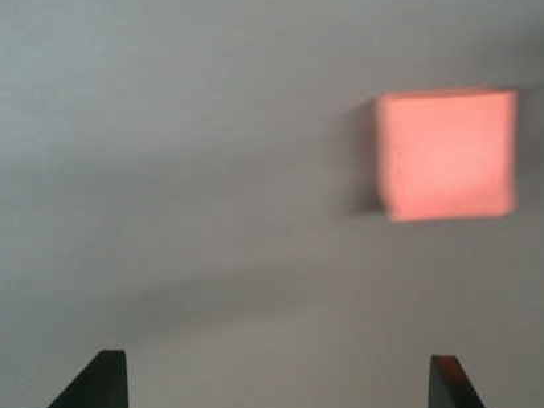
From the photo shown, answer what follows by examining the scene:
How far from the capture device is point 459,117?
25.3 cm

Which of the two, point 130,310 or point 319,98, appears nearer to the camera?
point 319,98

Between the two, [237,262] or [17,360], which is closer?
[237,262]

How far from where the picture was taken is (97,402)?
0.440 feet

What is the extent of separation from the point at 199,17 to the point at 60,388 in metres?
0.275

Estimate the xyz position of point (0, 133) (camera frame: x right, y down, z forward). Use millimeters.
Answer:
(-168, -44, 330)

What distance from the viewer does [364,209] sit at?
319 millimetres

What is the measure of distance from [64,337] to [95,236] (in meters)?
0.081

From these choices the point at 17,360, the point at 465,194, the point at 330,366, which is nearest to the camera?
the point at 465,194

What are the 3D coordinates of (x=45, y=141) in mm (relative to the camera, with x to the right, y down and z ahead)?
(-140, -39, 329)

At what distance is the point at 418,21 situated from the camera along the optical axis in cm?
28.4

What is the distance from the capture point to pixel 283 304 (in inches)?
13.53

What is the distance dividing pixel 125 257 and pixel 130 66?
0.403 feet

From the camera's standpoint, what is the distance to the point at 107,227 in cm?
34.1

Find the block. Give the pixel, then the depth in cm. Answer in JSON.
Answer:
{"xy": [445, 154], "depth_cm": 25.9}

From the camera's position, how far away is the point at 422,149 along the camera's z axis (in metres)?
0.260

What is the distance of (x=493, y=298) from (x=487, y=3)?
0.183 m

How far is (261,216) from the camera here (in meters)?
0.328
